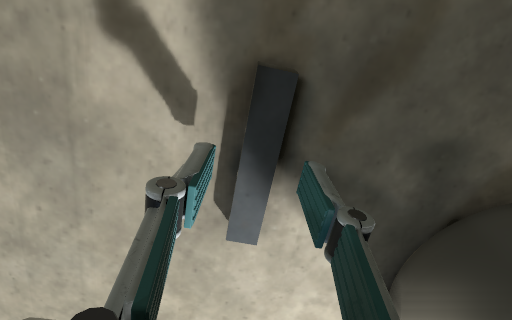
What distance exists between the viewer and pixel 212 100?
20.0 centimetres

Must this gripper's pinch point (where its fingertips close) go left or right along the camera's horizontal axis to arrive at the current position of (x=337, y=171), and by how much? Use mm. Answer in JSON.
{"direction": "right", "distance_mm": 62}

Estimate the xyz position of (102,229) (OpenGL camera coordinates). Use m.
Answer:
(-0.132, -0.060, -0.243)

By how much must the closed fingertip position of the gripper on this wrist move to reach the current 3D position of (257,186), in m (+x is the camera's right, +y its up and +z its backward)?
(0.000, -0.006, -0.026)

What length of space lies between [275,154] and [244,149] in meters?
0.021

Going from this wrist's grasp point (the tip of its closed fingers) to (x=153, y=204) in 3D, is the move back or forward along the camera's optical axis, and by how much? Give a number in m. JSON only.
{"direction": "back", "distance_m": 0.053}

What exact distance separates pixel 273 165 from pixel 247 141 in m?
0.024

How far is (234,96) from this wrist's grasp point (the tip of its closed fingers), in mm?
66

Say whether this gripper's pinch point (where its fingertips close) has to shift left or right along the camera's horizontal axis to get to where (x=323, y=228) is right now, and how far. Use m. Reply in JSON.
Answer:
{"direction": "right", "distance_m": 0.032}

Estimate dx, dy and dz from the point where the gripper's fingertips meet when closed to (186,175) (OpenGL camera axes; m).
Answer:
(-0.034, 0.006, 0.037)

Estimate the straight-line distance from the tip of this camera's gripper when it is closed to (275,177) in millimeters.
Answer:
53

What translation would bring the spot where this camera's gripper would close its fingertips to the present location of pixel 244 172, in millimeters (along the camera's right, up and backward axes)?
(-9, 4, -22)

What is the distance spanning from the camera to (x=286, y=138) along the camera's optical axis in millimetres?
211

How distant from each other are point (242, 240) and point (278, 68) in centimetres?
12.7

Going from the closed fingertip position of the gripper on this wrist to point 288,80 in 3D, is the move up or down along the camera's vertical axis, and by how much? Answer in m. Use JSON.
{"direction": "up", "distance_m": 0.061}

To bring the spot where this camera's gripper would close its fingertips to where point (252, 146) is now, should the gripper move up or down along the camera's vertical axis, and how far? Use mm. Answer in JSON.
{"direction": "up", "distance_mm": 22}

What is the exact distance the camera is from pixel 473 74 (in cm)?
19.3

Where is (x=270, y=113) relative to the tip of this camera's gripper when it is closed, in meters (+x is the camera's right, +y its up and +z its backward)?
(0.008, 0.042, -0.006)

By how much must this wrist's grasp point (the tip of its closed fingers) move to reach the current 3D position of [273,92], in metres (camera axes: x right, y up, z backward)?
(0.010, 0.054, -0.001)

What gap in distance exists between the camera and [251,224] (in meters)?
0.211
